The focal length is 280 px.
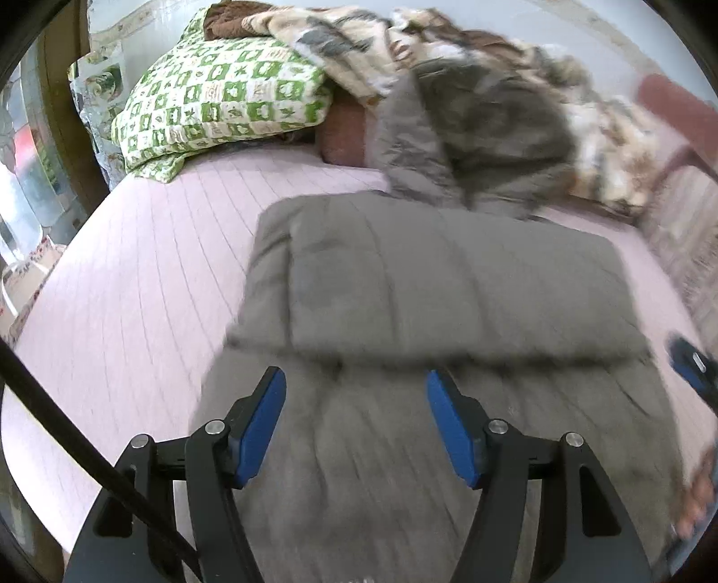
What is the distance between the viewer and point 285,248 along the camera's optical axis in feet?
0.803

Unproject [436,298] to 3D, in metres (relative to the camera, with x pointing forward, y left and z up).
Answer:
(0.205, -0.059, -0.005)

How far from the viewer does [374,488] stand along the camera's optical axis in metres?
0.145

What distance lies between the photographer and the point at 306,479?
147 mm

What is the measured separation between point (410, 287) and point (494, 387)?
11.0 cm

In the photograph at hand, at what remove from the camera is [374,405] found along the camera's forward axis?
7.25 inches

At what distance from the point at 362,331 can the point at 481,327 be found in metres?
0.091

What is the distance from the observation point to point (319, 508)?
0.443 ft

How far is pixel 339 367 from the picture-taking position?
0.664ft

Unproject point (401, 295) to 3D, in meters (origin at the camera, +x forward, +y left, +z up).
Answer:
(0.204, -0.032, -0.003)

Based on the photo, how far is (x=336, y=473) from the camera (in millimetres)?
151

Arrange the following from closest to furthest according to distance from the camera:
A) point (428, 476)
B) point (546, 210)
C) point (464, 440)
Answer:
point (464, 440) → point (428, 476) → point (546, 210)

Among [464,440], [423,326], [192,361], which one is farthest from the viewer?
[192,361]

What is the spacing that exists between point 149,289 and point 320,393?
265 millimetres

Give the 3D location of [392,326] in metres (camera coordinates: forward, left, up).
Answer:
(0.195, -0.024, -0.025)

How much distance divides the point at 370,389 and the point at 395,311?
0.059 m

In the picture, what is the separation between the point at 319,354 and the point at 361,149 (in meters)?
0.428

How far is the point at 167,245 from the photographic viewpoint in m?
0.326

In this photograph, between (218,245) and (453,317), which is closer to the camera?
(453,317)

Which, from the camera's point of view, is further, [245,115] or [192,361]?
[245,115]

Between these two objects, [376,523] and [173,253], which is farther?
[173,253]

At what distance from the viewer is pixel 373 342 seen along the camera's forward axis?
7.62 inches

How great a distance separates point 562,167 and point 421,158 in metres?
0.219
